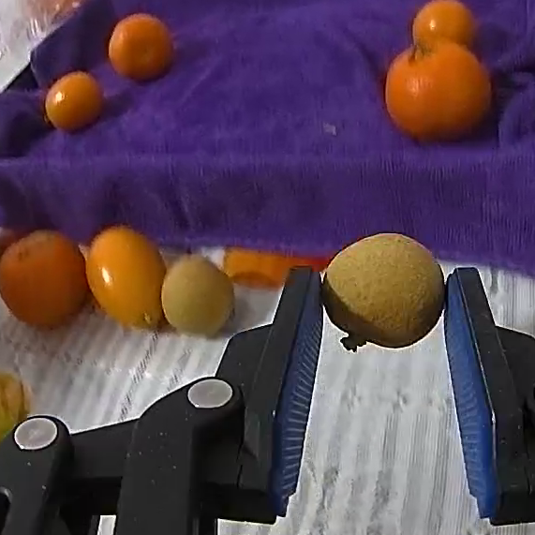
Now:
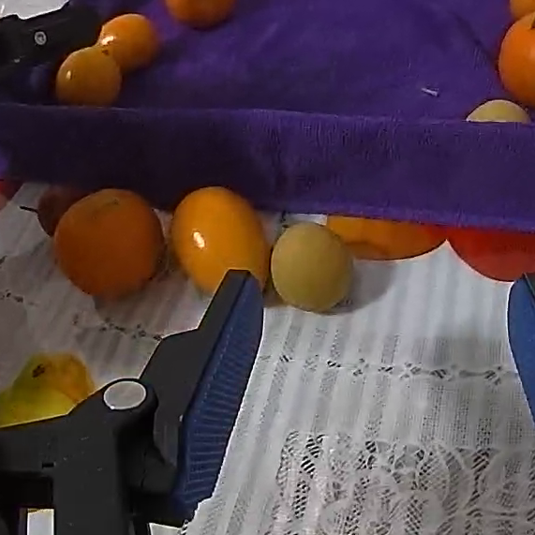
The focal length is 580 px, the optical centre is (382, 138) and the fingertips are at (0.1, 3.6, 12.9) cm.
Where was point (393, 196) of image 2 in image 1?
[278, 229]
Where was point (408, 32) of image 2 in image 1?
[321, 71]
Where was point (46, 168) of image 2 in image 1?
[4, 215]
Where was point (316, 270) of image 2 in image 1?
[201, 300]
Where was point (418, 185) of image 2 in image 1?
[295, 219]
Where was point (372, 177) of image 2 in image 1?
[254, 213]
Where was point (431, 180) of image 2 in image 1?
[305, 214]
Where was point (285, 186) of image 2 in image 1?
[187, 224]
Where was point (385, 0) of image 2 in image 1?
[307, 41]
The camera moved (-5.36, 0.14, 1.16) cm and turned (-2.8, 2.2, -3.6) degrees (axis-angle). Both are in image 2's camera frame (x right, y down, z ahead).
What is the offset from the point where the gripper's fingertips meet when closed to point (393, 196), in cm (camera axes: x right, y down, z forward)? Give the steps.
Same point in image 1: (278, 229)
Lens distortion: small
With the camera's turn undone = (278, 229) rotated by (2.8, -2.2, 3.6) degrees = (251, 193)
Disparity in x = 251 − 393 = -142 px
Pixels from centre = 251 − 382 = -131 px
Depth = (focal length × move right − pixels from centre × move ahead) / disparity = (580 × (-5.36) − (-131) × 1.16) / (-142) = (-3108.8 − (-151.96)) / (-142) = -2956.84 / (-142) = 20.8 cm
Right of the camera = (x − centre x) × depth / focal length = (393 − 382) × 20.8 / 580 = 0.4 cm
Down from the camera = (y − centre y) × depth / focal length = (196 − 138) × 20.8 / 580 = 2.1 cm
Offset = (right, down, depth) − fingertips = (0.4, 2.1, 20.8) − (0.1, 3.6, 12.9) = (0.3, -1.5, 7.9) cm
If I closed now, would that point be between the fingertips? no
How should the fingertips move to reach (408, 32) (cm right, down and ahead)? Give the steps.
Same point in image 1: (321, 71)
Lens distortion: small
With the camera's turn undone = (321, 71) rotated by (2.8, -2.2, 3.6) degrees = (303, 37)
Disparity in x = 303 − 408 = -105 px
Pixels from centre = 303 − 382 = -79 px
Depth = (focal length × move right − pixels from centre × move ahead) / disparity = (580 × (-5.36) − (-79) × 1.16) / (-105) = (-3108.8 − (-91.64)) / (-105) = -3017.16 / (-105) = 28.7 cm
Right of the camera = (x − centre x) × depth / focal length = (408 − 382) × 28.7 / 580 = 1.3 cm
Down from the camera = (y − centre y) × depth / focal length = (32 − 138) × 28.7 / 580 = -5.2 cm
Offset = (right, down, depth) − fingertips = (1.3, -5.2, 28.7) − (0.1, 3.6, 12.9) = (1.2, -8.8, 15.8) cm
If I closed now, would that point be between the fingertips? no
